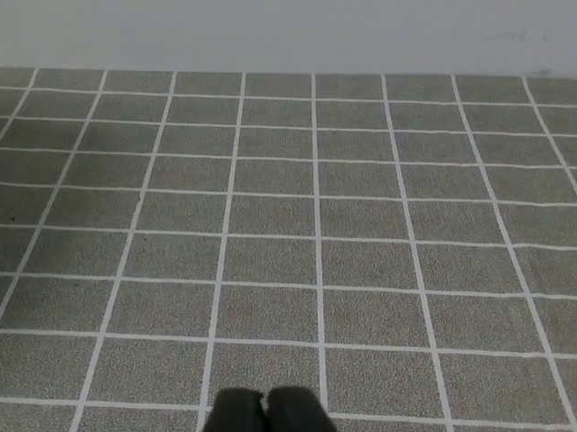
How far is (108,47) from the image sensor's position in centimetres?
57.6

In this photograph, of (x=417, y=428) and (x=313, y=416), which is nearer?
(x=313, y=416)

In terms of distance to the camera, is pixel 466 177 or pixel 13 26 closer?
pixel 466 177

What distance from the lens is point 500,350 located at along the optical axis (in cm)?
35.9

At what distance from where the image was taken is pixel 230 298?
380 millimetres

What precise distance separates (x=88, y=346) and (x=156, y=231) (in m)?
0.09

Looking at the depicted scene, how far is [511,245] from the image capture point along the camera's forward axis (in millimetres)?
425

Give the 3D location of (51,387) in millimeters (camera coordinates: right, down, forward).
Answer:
(-97, 70, 329)

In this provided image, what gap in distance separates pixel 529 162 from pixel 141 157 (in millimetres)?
230

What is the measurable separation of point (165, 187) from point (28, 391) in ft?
0.53

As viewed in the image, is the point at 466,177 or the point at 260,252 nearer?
the point at 260,252

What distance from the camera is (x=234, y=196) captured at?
0.45 m

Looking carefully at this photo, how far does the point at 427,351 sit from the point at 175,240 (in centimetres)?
14.0

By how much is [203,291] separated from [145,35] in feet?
0.84

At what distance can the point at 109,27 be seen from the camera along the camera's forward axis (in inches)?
22.31

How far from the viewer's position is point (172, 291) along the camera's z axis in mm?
383

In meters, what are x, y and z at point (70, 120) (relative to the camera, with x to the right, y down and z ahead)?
(-0.139, -0.061, 0.520)

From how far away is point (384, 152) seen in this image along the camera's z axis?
500mm

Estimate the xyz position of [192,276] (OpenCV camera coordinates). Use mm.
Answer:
(-46, 29, 393)

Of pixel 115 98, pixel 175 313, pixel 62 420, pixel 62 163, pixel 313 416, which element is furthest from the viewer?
pixel 115 98

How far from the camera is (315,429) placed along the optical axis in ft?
0.33

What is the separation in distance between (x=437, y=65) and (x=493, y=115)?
0.07 meters

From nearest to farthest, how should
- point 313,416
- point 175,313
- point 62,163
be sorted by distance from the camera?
point 313,416
point 175,313
point 62,163
